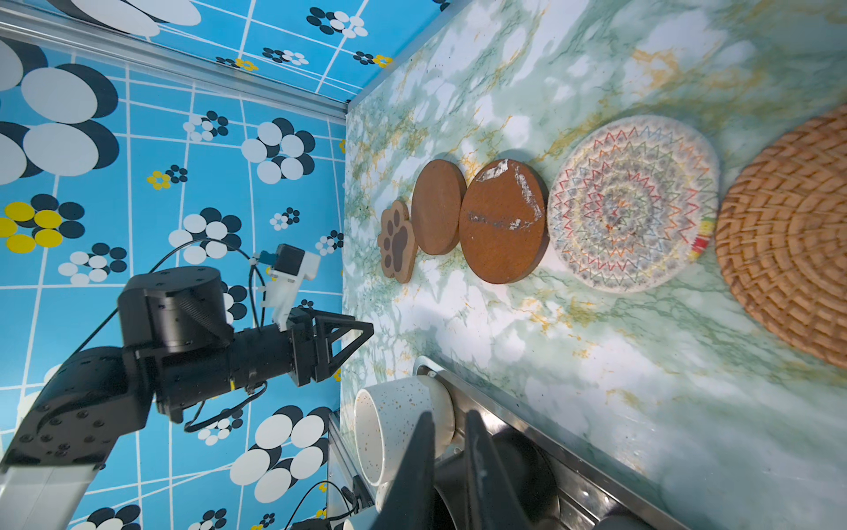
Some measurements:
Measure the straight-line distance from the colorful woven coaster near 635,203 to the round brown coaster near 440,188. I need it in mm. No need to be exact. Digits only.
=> 207
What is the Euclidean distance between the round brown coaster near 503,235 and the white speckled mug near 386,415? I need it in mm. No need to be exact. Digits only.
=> 205
